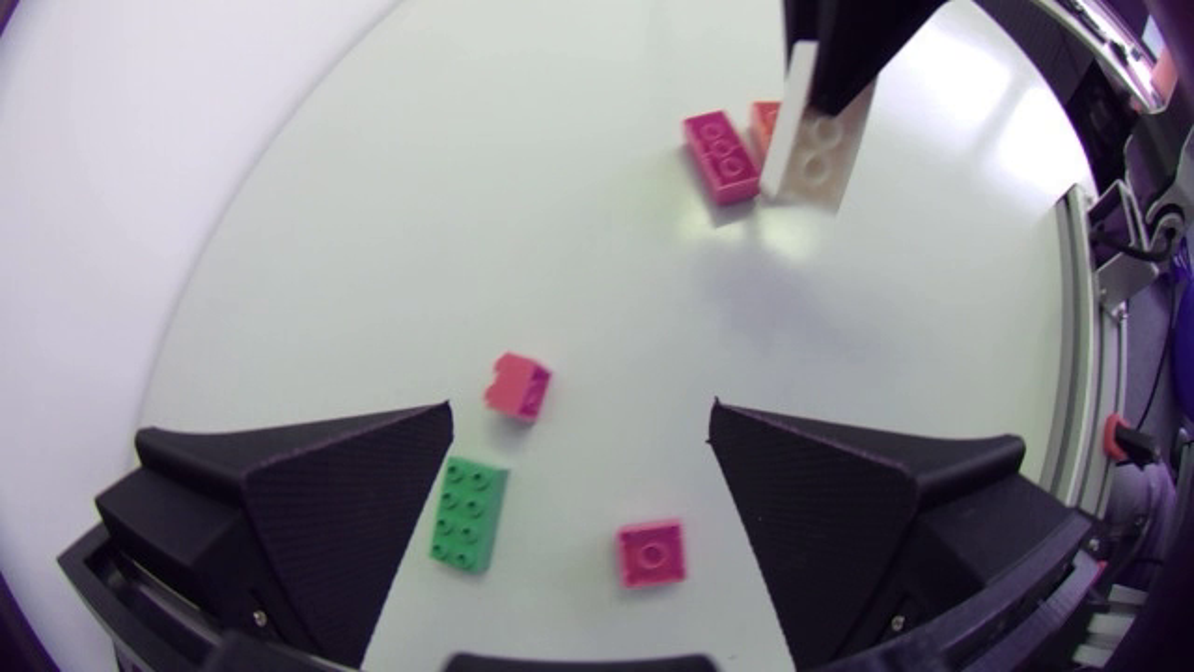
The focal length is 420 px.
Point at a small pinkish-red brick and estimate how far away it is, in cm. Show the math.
Pixel: (519, 389)
Opposite edges: (507, 416), (529, 356)
Span in the image = sqrt((529 - 507)^2 + (416 - 356)^2) = 64 px
True span ≈ 3.3 cm
Distance = focal length * true span / span in the image = 420 * 3.3 / 64 = 21.7 cm
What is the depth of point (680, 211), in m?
0.260
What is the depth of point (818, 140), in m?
0.133
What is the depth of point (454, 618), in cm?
20.0
